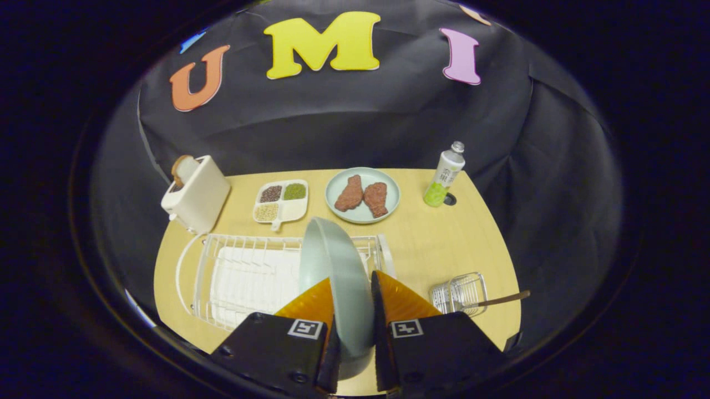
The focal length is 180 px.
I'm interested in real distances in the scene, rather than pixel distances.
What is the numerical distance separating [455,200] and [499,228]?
1.746ft

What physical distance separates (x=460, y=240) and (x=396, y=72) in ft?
2.00

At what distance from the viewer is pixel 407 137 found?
0.62m

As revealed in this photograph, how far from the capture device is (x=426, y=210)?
0.49 meters

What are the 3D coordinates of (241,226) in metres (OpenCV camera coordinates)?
(-0.337, 0.077, 0.422)

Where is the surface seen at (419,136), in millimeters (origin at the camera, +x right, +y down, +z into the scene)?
(225, -292, 612)

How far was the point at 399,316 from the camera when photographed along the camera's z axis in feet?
0.25

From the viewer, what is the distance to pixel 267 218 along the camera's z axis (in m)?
0.44

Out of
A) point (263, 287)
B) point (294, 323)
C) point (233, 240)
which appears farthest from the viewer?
point (233, 240)

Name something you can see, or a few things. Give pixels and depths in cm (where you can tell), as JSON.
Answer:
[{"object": "table", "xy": [444, 244], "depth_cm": 41.1}, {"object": "pale green plate", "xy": [335, 272]}, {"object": "bottle", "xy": [444, 174], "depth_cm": 39.7}, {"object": "white dish rack", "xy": [244, 276], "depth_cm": 31.4}, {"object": "small wire basket", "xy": [460, 293]}, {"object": "toaster", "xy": [196, 192]}]

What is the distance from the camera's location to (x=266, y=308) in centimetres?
26.8

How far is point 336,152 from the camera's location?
0.66 m

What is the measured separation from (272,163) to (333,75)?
46.2 centimetres

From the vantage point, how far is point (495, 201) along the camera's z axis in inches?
30.55

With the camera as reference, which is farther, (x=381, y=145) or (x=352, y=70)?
(x=381, y=145)

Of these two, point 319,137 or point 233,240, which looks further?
point 319,137

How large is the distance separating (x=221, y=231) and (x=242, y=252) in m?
0.14

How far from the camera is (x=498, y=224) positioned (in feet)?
2.47
